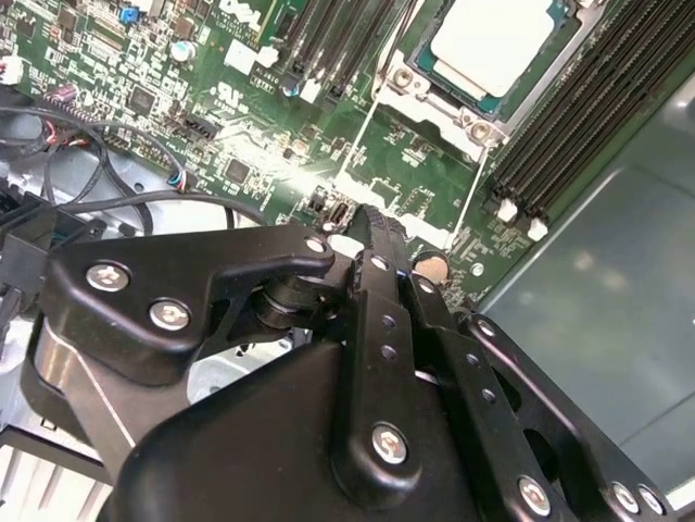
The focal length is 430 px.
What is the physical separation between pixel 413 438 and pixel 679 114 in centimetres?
21.8

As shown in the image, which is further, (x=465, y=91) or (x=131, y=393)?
(x=465, y=91)

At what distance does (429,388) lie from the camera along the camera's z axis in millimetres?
89

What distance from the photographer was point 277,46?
0.19m

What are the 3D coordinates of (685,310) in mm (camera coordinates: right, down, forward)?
(119, 18, 149)

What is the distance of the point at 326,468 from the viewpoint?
61 millimetres

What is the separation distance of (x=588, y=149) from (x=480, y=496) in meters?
0.20

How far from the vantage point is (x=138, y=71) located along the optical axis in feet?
0.70

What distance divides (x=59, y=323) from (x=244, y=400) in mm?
31

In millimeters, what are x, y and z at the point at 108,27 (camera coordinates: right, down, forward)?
(-114, -111, 204)

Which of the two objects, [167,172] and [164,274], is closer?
[164,274]

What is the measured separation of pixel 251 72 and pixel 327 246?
13.4 cm

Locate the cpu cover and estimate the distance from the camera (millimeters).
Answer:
[440,97], 207 millimeters

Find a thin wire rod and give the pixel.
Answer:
(469, 195)

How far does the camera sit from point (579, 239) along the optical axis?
21.7 cm

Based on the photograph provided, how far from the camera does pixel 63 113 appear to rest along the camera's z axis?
0.722 feet

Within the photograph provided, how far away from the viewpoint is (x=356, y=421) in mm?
63

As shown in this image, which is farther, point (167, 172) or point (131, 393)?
point (167, 172)

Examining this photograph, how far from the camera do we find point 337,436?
0.208 feet
